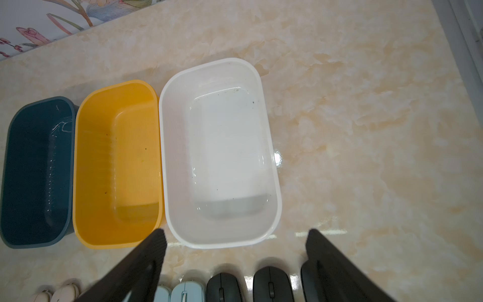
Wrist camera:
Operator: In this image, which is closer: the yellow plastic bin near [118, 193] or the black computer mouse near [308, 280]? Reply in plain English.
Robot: The black computer mouse.
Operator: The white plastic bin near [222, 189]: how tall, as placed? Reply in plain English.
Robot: Its top is 6 centimetres up.
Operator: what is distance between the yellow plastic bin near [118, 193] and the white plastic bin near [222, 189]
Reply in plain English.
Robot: About 21 centimetres, straight-line.
